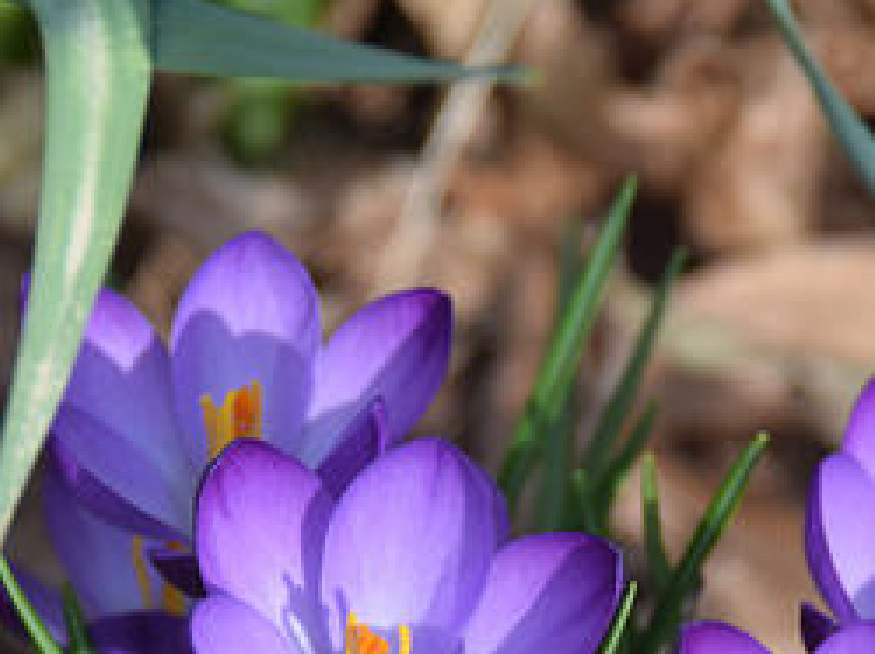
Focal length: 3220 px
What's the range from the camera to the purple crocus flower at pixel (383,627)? Roughly 0.365 m from the viewpoint.
